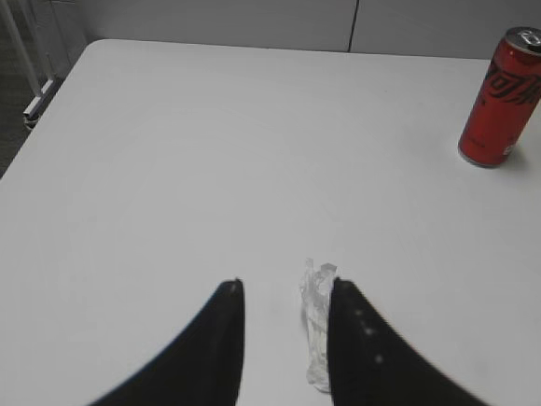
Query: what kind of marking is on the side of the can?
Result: dark stylised lettering
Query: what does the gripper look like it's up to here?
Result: picking up a crumpled white scrap
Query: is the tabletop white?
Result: Yes, the tabletop is white.
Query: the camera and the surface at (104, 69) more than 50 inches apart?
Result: no
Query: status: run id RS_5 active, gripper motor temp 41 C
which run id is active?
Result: RS_5
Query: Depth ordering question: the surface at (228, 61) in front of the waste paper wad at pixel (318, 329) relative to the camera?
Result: no
